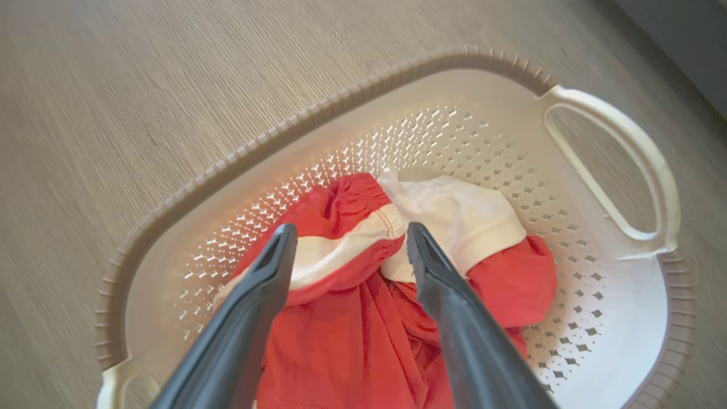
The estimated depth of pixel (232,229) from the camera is eighteen centimetres.
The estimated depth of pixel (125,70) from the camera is thirty-three centimetres.
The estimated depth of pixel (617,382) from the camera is fifteen centimetres.
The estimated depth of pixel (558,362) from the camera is eighteen centimetres.
